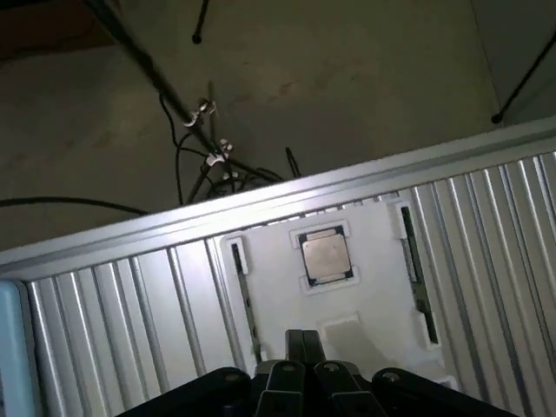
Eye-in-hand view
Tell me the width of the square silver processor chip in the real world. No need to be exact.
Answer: 4 cm
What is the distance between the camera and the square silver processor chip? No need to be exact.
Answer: 33 cm
